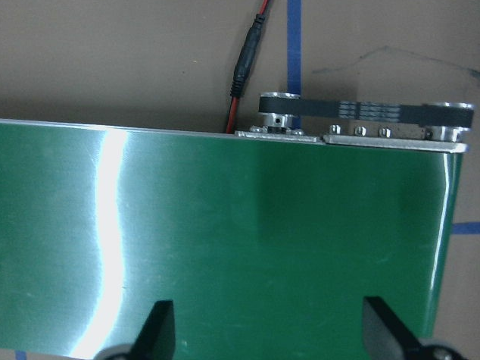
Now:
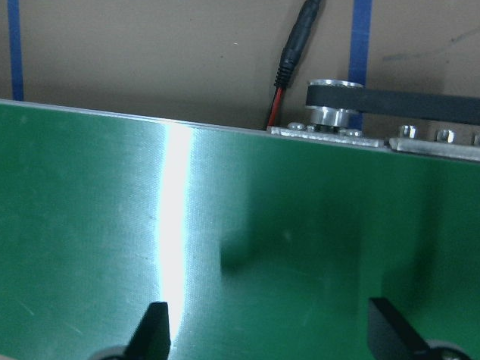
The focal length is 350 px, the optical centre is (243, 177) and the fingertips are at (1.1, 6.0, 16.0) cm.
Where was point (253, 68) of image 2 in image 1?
[211, 81]
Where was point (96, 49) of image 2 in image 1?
[66, 68]
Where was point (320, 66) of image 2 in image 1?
[265, 78]
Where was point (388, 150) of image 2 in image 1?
[323, 143]
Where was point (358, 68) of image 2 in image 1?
[294, 80]
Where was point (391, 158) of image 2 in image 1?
[326, 149]
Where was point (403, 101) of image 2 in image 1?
[330, 108]
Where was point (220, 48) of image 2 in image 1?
[182, 65]
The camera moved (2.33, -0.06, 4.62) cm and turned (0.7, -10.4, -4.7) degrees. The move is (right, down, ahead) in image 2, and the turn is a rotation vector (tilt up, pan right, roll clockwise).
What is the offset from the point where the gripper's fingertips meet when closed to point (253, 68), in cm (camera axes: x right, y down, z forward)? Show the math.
Match in image 1: (211, 81)
Lens distortion: small
Without the rotation = (211, 81) rotated by (-0.7, 10.4, 4.7) degrees = (282, 86)
Disparity in x = 282 - 253 = 29 px
Pixels from centre = 282 - 243 = 39 px
Depth = (focal length * move right - pixels from centre * move ahead) / disparity = (350 * 2.33 - 39 * 4.62) / 29 = (815.5 - 180.18) / 29 = 635.32 / 29 = 21.9 cm
Right of the camera = (x - centre x) * depth / focal length = (253 - 243) * 21.9 / 350 = 0.6 cm
Down from the camera = (y - centre y) * depth / focal length = (68 - 177) * 21.9 / 350 = -6.8 cm
From the fingertips = (right, down, depth) - fingertips = (0.6, -6.8, 21.9) - (1.1, 6.0, 16.0) = (-0.5, -12.8, 5.9) cm
Between the fingers? no
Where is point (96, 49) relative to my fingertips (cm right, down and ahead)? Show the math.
Match in image 1: (66, 68)
Lens distortion: small
Without the rotation = (66, 68) rotated by (-0.7, 10.4, 4.7) degrees = (149, 69)
Disparity in x = 149 - 96 = 53 px
Pixels from centre = 149 - 243 = -94 px
Depth = (focal length * move right - pixels from centre * move ahead) / disparity = (350 * 2.33 - (-94) * 4.62) / 53 = (815.5 - (-434.28)) / 53 = 1249.78 / 53 = 23.6 cm
Right of the camera = (x - centre x) * depth / focal length = (96 - 243) * 23.6 / 350 = -9.9 cm
Down from the camera = (y - centre y) * depth / focal length = (49 - 177) * 23.6 / 350 = -8.6 cm
From the fingertips = (right, down, depth) - fingertips = (-9.9, -8.6, 23.6) - (1.1, 6.0, 16.0) = (-11.0, -14.6, 7.6) cm
Between the fingers? no
